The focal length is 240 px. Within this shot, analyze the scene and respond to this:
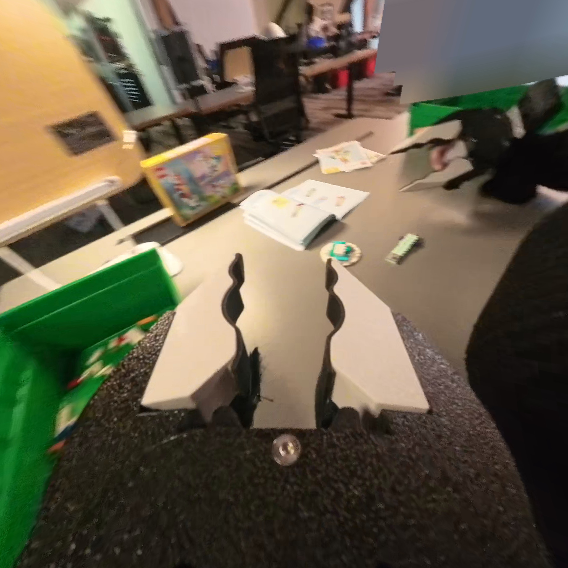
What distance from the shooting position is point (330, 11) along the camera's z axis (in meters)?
4.797

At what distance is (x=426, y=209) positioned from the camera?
1.545ft

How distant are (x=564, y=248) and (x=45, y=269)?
846mm

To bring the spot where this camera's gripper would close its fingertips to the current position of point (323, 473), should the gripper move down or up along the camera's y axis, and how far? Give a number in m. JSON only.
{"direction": "down", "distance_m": 0.052}

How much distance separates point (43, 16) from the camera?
0.988 feet

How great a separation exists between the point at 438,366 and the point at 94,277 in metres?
0.390

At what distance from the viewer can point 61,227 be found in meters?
2.465

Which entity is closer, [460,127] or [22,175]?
[22,175]

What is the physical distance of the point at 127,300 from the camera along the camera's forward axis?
355 millimetres

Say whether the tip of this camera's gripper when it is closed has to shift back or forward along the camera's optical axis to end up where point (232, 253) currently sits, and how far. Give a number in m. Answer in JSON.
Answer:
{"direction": "forward", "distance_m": 0.318}

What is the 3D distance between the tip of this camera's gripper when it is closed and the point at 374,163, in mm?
635

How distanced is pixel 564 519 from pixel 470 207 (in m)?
0.453

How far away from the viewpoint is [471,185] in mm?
506

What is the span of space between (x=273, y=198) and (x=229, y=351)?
475 mm

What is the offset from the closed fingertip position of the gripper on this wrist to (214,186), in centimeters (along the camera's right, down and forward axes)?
(-17.0, -22.2, 42.7)

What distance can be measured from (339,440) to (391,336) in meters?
0.042

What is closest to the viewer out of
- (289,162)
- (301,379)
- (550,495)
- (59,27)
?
(550,495)

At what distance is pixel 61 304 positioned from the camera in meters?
0.314

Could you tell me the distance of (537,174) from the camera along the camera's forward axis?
400 mm

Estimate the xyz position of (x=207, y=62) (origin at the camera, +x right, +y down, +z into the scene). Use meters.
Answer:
(-1.314, -3.796, 4.080)

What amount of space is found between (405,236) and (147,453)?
17.93 inches

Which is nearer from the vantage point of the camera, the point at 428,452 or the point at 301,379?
the point at 428,452

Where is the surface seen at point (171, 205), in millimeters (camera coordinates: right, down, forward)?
(-251, -175, 532)

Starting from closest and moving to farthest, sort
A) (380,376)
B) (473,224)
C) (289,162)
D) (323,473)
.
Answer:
(323,473), (380,376), (473,224), (289,162)

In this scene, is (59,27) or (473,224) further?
(473,224)

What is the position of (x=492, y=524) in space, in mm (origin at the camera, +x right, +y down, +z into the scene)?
(37, 42, 42)

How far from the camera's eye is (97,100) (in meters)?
0.350
